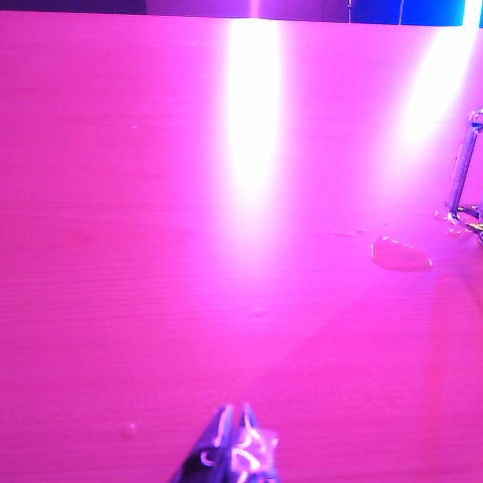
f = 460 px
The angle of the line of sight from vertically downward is 51°.
